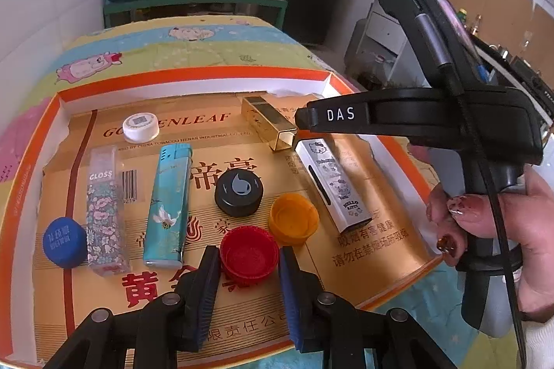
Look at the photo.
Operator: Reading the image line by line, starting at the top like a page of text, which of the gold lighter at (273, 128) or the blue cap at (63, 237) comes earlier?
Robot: The gold lighter.
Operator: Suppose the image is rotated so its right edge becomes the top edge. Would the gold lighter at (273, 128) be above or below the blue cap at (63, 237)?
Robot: Above.
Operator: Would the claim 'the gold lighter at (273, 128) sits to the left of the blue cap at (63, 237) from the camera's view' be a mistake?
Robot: Yes.
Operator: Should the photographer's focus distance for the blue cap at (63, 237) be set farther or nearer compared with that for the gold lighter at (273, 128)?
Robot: Nearer.
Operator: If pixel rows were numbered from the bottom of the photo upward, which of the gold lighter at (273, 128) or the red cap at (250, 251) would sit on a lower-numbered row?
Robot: The red cap.
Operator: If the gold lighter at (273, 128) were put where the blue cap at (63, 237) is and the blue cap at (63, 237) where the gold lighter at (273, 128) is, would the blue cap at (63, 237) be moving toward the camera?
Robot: No.
